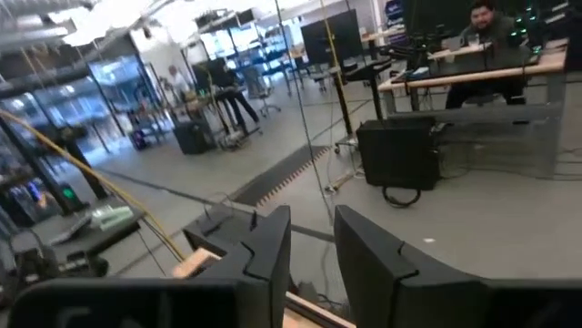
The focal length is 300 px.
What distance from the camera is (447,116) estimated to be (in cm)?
251.9

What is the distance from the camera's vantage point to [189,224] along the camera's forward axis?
5.102 ft

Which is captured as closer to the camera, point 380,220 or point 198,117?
point 380,220

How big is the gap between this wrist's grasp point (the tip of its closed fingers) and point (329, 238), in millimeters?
2210

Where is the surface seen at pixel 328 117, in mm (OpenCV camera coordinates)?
(640, -776, 4802)

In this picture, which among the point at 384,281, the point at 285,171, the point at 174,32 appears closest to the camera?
the point at 384,281

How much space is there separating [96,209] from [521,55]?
2.74 meters

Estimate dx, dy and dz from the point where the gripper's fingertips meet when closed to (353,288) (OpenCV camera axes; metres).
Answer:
(0.008, 0.017, -0.023)

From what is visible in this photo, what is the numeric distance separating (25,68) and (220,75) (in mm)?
2712

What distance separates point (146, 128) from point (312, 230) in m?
4.16

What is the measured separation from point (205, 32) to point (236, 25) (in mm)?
511

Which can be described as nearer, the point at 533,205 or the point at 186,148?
the point at 533,205

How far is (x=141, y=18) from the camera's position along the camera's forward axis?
454.4cm

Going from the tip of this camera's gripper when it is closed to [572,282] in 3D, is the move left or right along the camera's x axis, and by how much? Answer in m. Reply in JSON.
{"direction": "right", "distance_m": 0.025}

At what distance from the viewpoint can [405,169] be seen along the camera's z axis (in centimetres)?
251.8

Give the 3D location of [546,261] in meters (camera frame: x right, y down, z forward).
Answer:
(1.457, 0.543, 1.648)

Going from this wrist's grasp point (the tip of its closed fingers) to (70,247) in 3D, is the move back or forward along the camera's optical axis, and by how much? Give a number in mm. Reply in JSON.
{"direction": "forward", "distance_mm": 871}

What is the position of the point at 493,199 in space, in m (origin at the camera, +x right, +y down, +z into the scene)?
(1.544, 0.259, 2.209)

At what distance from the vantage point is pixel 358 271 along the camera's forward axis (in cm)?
8.2

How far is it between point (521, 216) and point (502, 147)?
3.593 ft

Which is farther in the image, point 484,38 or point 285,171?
point 285,171

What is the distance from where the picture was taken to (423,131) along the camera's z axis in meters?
2.29

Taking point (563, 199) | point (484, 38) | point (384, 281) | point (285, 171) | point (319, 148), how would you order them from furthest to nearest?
point (319, 148) → point (285, 171) → point (484, 38) → point (563, 199) → point (384, 281)

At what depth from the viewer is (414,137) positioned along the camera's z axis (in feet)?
7.70

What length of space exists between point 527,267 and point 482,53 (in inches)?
60.21

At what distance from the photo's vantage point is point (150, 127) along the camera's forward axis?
527.3cm

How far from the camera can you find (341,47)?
109.36 inches
